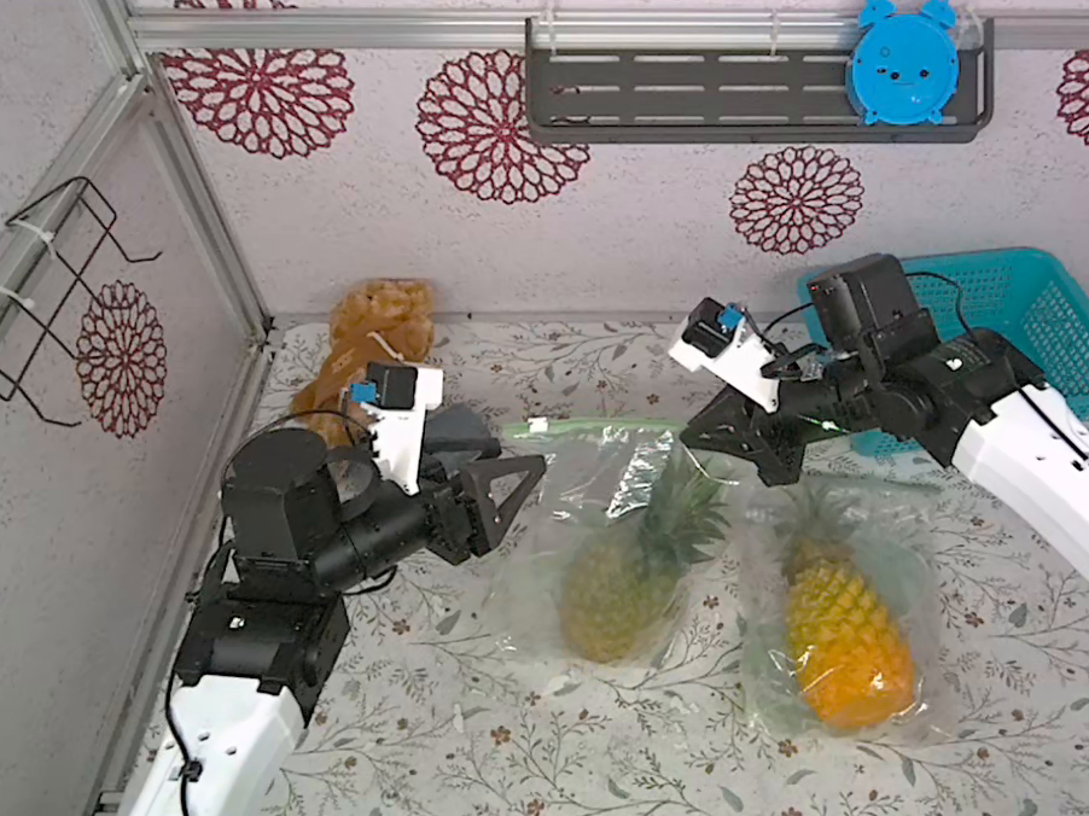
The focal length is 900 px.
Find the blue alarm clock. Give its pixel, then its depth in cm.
(903, 63), 90.2 cm
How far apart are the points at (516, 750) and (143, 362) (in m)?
0.60
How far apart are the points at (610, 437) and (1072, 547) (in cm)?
35.3
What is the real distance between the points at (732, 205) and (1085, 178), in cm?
44.1
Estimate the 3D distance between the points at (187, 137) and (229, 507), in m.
0.69
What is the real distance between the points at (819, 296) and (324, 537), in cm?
37.3
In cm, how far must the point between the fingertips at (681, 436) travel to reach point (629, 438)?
4.6
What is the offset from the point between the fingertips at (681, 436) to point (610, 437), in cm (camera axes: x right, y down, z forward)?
-5.9, 0.0, -2.3
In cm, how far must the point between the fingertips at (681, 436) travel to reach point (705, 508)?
8.3
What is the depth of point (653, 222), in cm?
116.6
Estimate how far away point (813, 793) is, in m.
0.84
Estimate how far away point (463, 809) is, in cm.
83.3
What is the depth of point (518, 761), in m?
0.86
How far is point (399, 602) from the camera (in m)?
0.97
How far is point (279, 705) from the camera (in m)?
0.51
